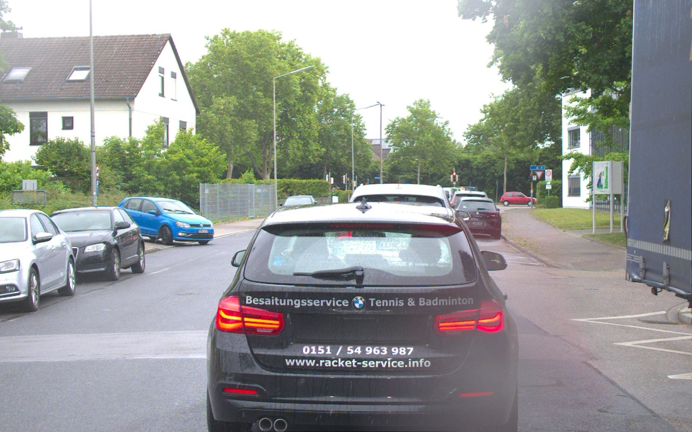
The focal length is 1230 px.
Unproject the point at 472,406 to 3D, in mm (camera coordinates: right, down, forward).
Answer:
(650, 977, 6229)

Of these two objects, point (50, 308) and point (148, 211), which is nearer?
point (50, 308)

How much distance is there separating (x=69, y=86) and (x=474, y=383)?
5980 centimetres

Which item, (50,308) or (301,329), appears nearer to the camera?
(301,329)

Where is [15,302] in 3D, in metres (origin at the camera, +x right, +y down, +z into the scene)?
(-4.37, 1.21, 16.42)

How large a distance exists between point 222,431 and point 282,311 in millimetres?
708

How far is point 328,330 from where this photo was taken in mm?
6338

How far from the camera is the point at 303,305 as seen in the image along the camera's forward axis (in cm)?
639

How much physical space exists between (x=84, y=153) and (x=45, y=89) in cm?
946

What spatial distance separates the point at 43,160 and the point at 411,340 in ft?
158

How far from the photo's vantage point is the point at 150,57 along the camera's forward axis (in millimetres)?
66066

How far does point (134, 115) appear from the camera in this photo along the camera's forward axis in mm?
62685

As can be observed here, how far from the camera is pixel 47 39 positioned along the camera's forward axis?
69.4m

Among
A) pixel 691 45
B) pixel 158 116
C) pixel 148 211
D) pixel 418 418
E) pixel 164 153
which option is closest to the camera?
pixel 418 418

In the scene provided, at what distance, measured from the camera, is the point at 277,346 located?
20.6 ft

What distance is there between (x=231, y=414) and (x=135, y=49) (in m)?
62.8

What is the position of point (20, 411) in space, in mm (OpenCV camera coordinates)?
(-2269, 1398, 8681)

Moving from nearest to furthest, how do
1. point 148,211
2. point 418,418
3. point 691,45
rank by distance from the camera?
1. point 418,418
2. point 691,45
3. point 148,211

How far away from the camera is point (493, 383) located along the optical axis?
6.20m

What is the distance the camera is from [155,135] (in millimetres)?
59319

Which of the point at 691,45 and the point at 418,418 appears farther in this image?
the point at 691,45

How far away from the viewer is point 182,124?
228 feet

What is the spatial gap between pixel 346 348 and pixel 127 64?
61.0 m
